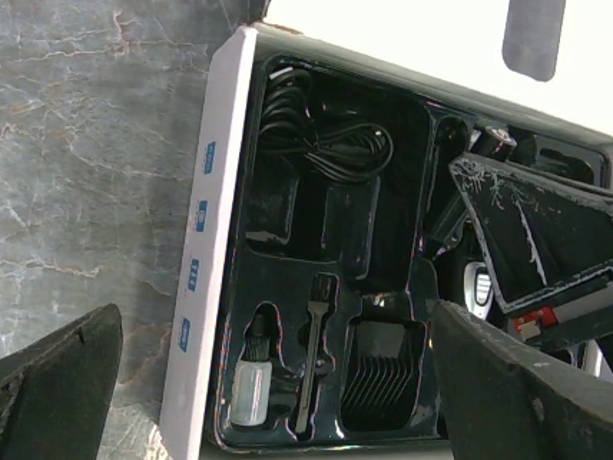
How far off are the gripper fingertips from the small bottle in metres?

0.130

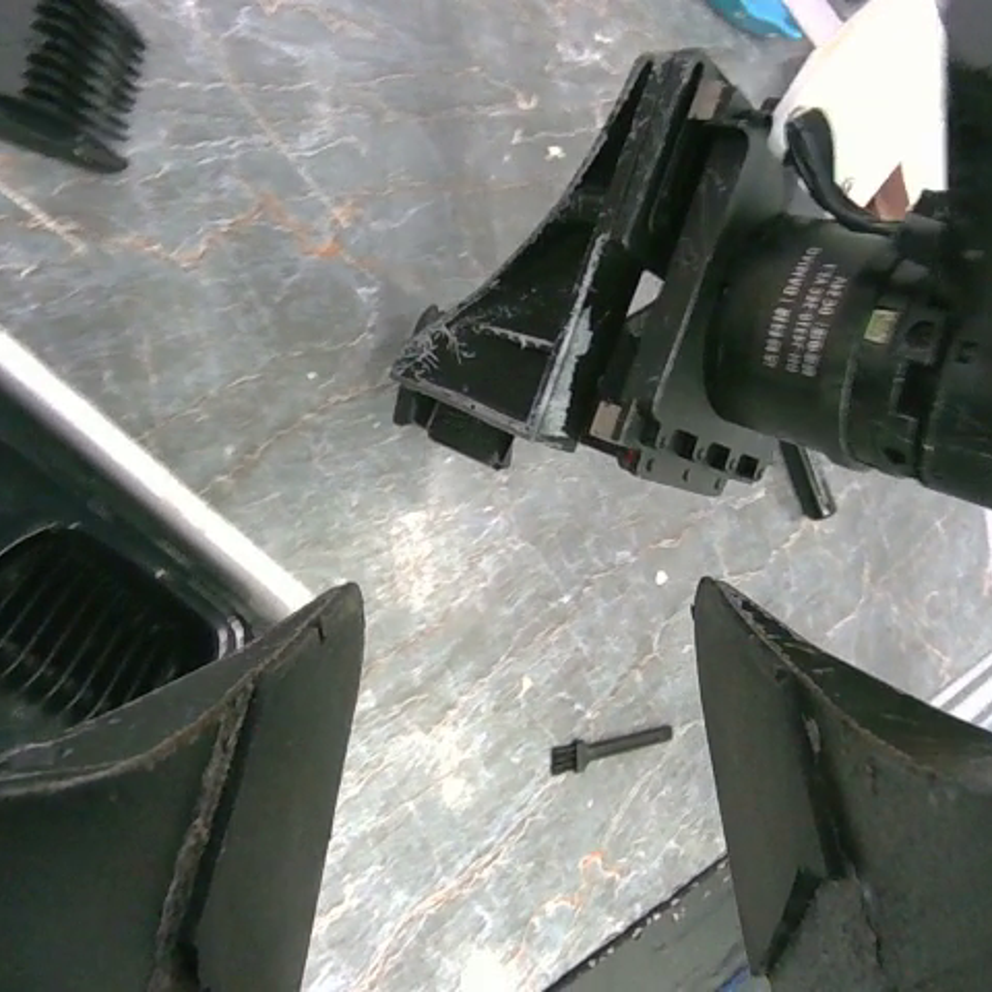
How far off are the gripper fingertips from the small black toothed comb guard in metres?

0.197

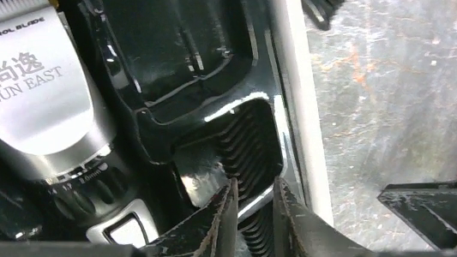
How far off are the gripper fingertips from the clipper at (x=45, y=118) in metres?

0.083

